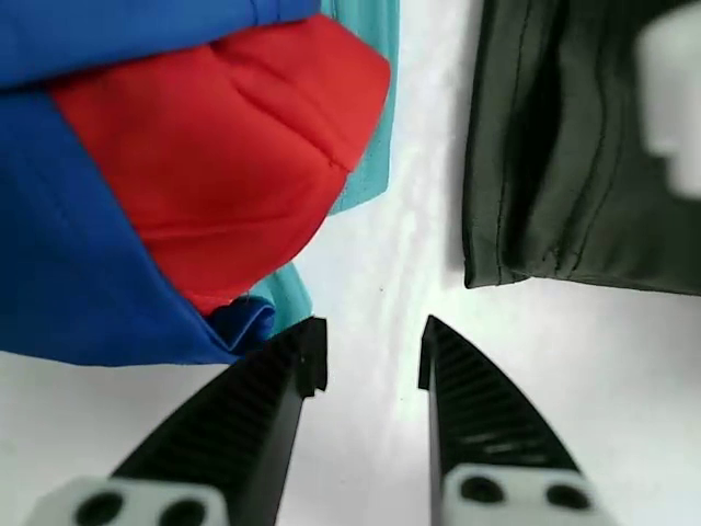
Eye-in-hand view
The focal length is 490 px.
Looking at this photo, what's the depth of the coloured shirts at <198, 164>, in centimetres?
Approx. 12.3cm
From the viewpoint of this shot, is the point at <478, 172> under 38cm away? (Y/N)
Y
Taking depth into account, what's the distance between the coloured shirts at <198, 164> and the point at <284, 328>, in centimetres?
Approx. 7.2cm
Is it more than 8cm from the camera to the point at <398, 346>? (Y/N)
Y
What's the length of the vector from the point at <478, 172> to the point at <138, 259>, in centimetres?
Approx. 11.0cm
Figure out whether the point at <198, 382> or the point at <138, 259> is nearer the camera.
The point at <138, 259>
So how far away from us is the point at <284, 328> in this picture, in centimetres?
Approx. 17.5cm
